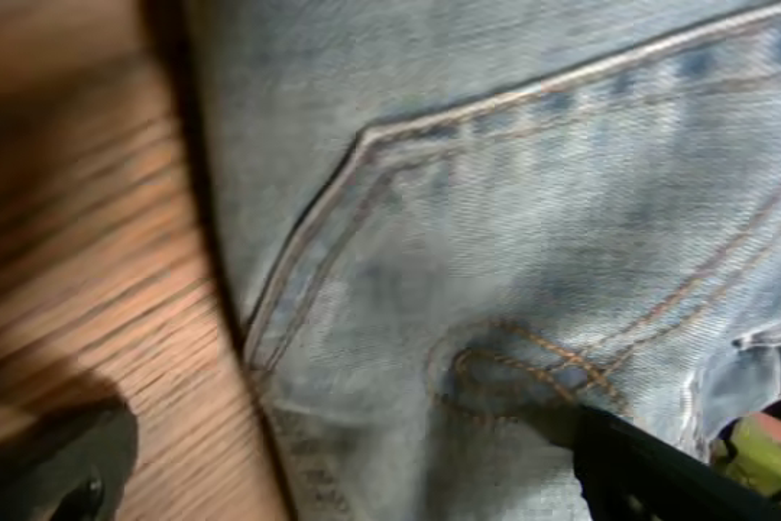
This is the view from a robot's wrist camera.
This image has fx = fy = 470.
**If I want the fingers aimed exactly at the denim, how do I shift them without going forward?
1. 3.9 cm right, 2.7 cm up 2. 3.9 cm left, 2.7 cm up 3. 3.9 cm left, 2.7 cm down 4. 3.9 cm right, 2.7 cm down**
1

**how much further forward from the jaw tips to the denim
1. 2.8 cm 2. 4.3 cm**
1

